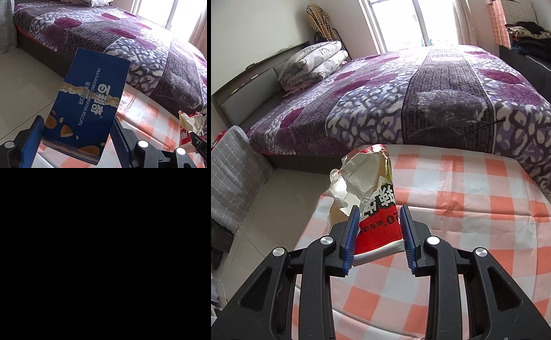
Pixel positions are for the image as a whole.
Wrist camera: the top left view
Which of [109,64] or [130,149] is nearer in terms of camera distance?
[130,149]

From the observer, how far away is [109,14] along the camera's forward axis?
1.272 m

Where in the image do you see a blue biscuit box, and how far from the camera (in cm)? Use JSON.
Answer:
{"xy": [90, 101], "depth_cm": 10.9}

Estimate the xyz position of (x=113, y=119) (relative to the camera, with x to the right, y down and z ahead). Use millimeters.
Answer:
(8, 28, 106)

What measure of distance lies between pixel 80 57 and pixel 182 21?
2653mm

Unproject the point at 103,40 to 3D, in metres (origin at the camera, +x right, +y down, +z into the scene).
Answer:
(0.004, -0.221, 0.672)

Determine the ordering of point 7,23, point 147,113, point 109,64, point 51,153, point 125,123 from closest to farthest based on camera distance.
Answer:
1. point 109,64
2. point 51,153
3. point 125,123
4. point 147,113
5. point 7,23

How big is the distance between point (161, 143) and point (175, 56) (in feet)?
1.955

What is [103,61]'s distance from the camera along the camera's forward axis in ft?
0.404

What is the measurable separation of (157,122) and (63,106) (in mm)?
447

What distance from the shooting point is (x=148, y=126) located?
1.424 ft

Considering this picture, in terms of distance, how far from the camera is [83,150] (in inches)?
3.75

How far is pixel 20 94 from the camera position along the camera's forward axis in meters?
0.690

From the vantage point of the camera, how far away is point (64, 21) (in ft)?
2.552

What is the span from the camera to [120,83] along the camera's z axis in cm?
11.7

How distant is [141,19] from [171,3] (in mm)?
1078

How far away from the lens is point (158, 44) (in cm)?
90.7

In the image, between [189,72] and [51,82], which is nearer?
[189,72]

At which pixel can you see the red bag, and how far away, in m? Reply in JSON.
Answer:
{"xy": [189, 125], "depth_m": 0.214}
